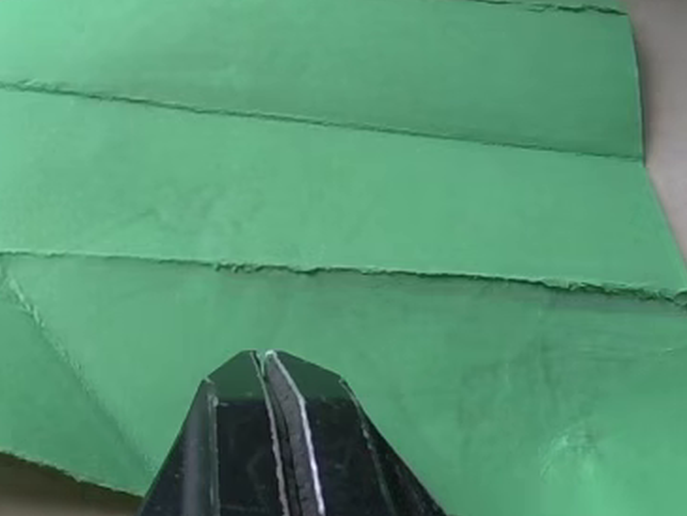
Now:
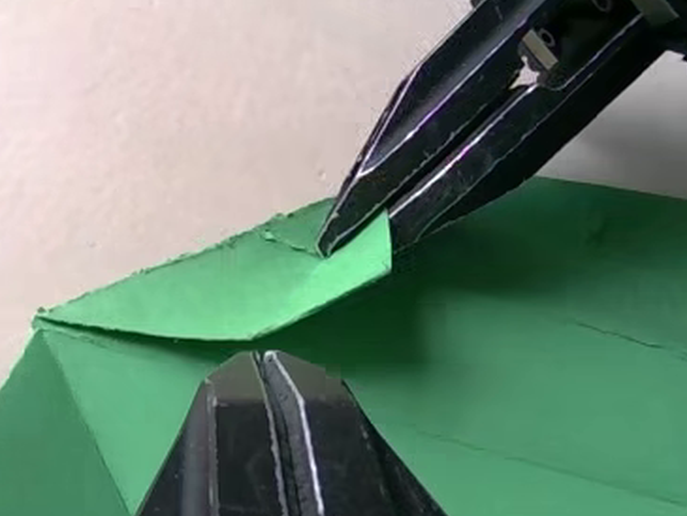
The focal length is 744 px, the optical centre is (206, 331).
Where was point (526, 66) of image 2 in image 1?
out of view
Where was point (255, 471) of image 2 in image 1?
on the gripper
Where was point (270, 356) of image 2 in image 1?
on the gripper
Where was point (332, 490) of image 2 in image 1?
on the gripper
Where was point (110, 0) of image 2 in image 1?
out of view
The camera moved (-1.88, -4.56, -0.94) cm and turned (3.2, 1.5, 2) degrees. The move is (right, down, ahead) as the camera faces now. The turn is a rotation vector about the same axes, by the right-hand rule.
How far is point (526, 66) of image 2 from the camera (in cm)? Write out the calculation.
Same point in image 1: out of view, so can't triangulate
Depth: about 14.2 cm
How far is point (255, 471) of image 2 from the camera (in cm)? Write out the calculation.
Same point in image 1: it moves with the camera, so can't triangulate
Depth: about 6.7 cm
